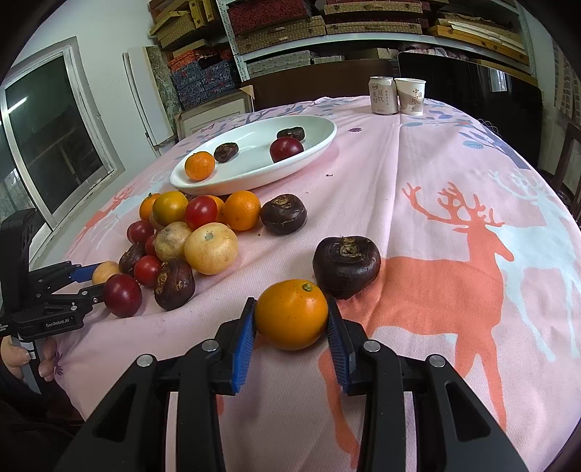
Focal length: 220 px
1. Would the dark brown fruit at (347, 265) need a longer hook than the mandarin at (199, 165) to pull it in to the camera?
no
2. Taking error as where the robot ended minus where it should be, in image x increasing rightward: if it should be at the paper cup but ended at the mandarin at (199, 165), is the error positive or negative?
negative
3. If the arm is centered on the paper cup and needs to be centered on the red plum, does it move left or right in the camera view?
left
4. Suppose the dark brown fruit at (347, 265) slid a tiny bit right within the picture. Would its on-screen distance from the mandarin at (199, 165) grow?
yes
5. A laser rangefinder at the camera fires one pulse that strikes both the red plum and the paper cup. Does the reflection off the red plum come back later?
no
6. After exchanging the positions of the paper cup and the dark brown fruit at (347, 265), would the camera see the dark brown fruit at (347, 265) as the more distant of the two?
yes
